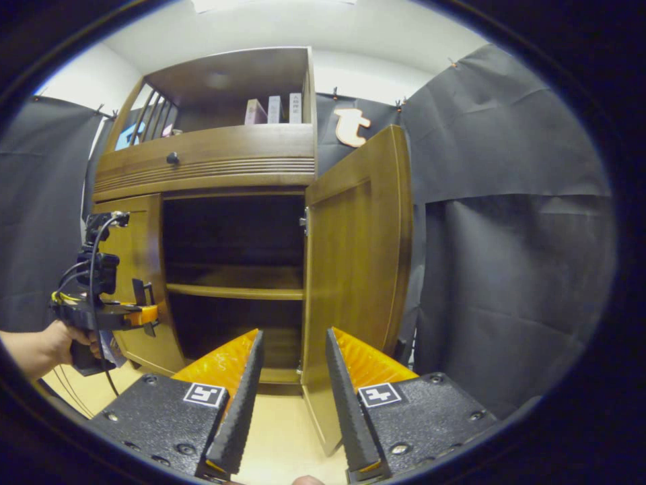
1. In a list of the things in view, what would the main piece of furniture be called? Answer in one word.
Cabinet
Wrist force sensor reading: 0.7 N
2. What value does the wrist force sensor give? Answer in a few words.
0.7 N
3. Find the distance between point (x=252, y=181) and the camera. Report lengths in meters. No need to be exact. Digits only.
0.37
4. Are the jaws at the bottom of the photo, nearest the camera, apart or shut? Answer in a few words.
Apart, the gripper is open
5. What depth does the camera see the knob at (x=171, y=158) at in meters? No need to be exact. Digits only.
0.32
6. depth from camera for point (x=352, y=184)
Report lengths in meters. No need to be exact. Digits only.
0.18
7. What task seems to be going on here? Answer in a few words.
Opening or closing cabinet doors
